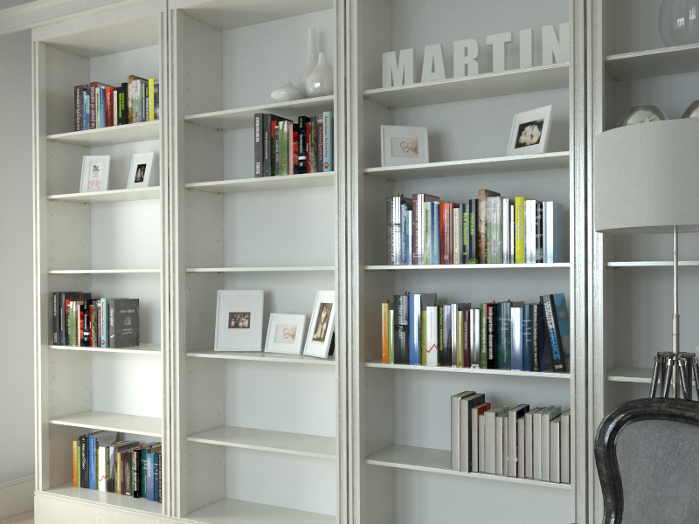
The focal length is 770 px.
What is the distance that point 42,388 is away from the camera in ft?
13.6

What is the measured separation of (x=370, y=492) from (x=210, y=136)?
1.92 metres

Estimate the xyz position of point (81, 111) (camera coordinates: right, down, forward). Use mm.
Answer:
(-1472, -828, 4251)

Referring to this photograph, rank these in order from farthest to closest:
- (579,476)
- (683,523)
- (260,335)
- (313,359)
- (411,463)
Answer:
(260,335) > (313,359) > (411,463) > (579,476) > (683,523)

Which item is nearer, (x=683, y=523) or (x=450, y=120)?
(x=683, y=523)

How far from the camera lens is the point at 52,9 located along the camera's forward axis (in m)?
4.07

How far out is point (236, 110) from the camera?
3.59m

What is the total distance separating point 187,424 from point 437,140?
71.0 inches

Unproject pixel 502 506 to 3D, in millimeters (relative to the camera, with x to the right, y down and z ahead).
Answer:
(654, 1042, 3292)

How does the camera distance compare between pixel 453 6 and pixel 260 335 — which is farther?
pixel 260 335

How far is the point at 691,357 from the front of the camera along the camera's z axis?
7.20 feet

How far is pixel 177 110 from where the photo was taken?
12.1 feet

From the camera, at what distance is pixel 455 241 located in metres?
3.11

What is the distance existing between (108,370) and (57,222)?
0.89m

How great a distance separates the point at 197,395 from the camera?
12.5 feet

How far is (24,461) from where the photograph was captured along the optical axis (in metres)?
4.52

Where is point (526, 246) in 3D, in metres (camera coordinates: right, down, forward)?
(0.67, -0.06, 2.97)

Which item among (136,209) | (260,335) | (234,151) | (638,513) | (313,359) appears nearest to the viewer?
(638,513)

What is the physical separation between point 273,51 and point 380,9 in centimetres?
67

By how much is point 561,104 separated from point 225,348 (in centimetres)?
189

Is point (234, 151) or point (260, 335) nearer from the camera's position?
point (260, 335)

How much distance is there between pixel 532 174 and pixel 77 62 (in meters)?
2.71

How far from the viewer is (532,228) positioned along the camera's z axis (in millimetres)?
2964
